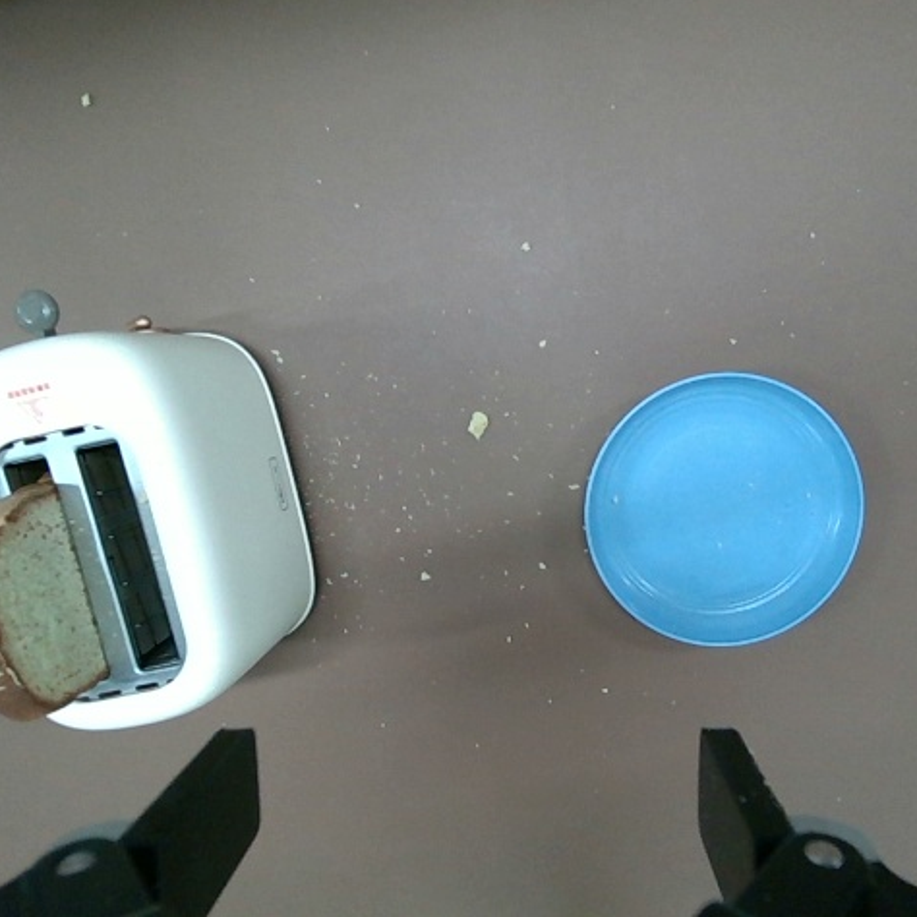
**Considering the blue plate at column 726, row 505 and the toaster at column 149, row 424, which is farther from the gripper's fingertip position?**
the blue plate

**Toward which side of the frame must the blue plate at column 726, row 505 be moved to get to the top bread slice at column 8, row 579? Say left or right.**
left

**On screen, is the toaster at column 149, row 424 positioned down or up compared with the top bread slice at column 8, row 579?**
up

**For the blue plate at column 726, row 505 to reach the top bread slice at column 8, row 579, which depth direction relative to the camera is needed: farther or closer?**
closer

